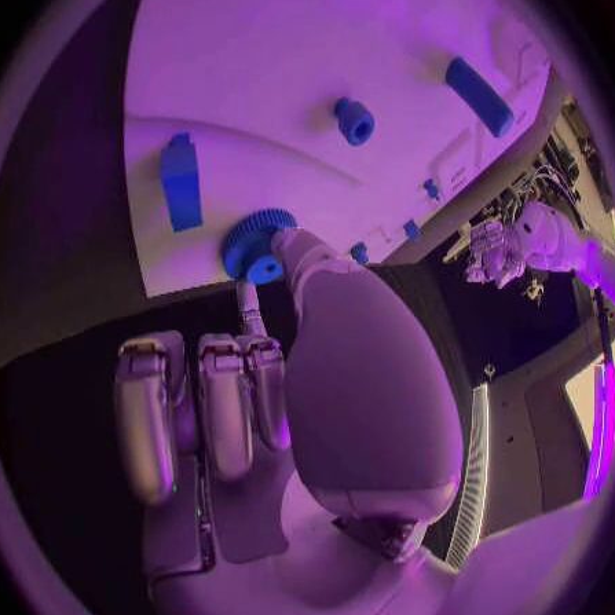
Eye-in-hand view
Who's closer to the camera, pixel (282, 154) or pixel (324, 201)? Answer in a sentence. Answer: It looks like pixel (282, 154) is nearer.
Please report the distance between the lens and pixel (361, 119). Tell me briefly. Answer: 0.055 metres or so.
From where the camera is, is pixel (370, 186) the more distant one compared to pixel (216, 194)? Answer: yes
